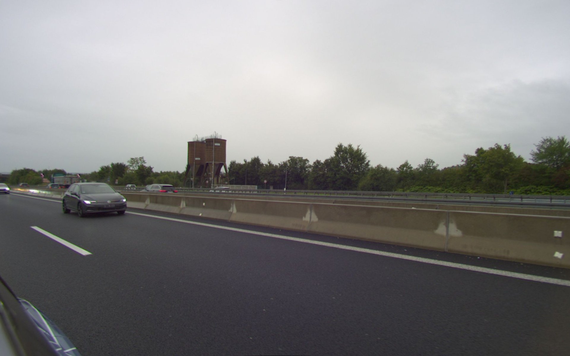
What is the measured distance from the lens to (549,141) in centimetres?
5520

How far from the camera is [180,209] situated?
13198 millimetres

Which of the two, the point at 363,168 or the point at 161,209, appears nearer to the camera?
the point at 161,209

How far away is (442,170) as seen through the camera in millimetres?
71632

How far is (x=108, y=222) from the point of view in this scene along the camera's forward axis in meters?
11.0

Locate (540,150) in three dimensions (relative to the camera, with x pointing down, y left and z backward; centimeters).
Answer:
(-466, -4727, -5390)

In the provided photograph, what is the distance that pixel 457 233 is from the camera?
5981 millimetres

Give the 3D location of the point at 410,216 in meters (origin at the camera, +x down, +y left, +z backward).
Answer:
(0.87, -2.91, -6.64)

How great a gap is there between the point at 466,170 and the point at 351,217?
229 ft

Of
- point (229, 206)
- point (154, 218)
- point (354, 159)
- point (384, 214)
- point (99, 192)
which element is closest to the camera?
point (384, 214)

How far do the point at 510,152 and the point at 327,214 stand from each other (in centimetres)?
4541

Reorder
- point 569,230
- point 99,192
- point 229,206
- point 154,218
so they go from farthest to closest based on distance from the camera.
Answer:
1. point 99,192
2. point 154,218
3. point 229,206
4. point 569,230

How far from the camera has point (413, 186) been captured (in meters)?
75.2

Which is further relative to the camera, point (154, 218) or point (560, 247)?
point (154, 218)

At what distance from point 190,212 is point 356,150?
61677 millimetres

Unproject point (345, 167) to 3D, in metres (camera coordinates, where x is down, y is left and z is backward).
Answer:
(-2.02, -14.81, -67.48)

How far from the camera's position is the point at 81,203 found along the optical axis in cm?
1335

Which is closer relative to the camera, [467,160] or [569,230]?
[569,230]

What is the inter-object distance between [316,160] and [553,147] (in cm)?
4555

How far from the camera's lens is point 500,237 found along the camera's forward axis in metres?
5.47

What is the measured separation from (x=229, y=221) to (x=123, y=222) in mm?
4097

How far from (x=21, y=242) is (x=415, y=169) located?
81949 millimetres

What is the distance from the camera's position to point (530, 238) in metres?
5.23
